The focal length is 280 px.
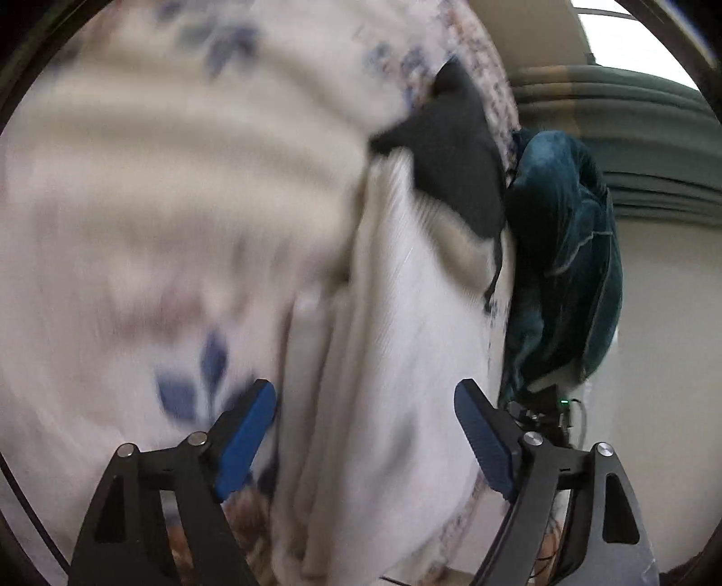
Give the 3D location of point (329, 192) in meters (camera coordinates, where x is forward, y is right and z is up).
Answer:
(0.122, -0.017, 0.053)

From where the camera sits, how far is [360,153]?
13.8cm

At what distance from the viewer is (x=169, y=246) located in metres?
0.067

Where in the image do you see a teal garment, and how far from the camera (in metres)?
(563,252), 0.477 metres

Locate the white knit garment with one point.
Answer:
[397,325]

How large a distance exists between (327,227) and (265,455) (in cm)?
10.9

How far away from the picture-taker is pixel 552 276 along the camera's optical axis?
512 mm

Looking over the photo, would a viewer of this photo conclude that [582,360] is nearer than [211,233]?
No

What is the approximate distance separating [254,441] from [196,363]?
0.107ft

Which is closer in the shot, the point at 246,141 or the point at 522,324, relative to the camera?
the point at 246,141

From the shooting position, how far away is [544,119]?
82.2 cm

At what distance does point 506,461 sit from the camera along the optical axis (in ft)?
0.203

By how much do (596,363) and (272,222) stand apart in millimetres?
927

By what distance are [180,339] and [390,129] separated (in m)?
0.171

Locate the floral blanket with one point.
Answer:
[135,203]

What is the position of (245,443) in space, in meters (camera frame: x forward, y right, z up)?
(0.073, -0.038, -0.044)

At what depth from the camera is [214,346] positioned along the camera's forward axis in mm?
81

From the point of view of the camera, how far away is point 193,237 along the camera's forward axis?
0.074 metres

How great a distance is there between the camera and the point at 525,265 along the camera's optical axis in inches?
22.34

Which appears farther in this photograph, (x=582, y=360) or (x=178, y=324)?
(x=582, y=360)
